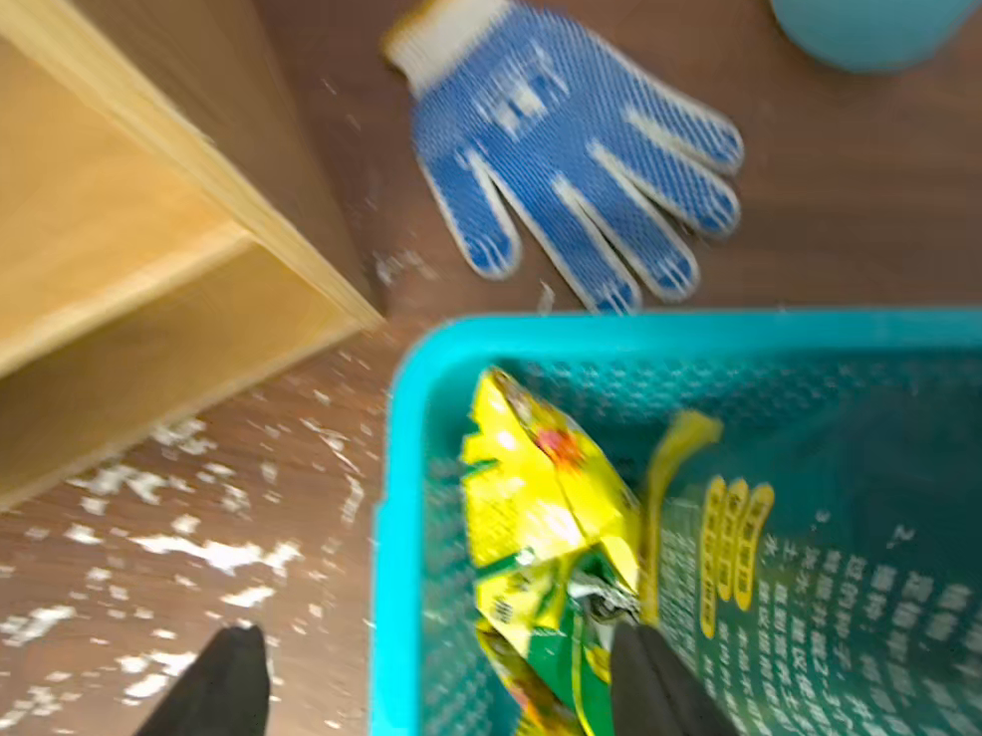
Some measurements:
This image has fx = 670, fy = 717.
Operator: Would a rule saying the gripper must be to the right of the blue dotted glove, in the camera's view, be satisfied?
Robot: No
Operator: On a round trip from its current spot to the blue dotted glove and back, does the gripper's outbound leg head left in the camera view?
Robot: No
